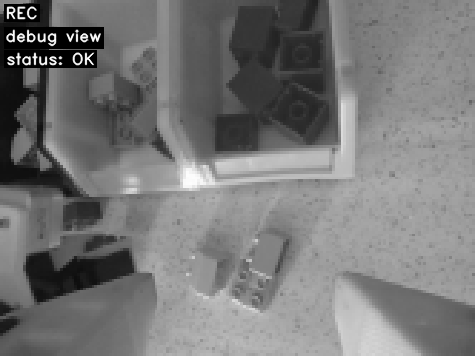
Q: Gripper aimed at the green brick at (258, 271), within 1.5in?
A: no
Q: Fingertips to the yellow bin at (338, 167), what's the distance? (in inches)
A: about 5.3in
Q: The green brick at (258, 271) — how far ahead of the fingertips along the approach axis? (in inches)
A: about 3.8in
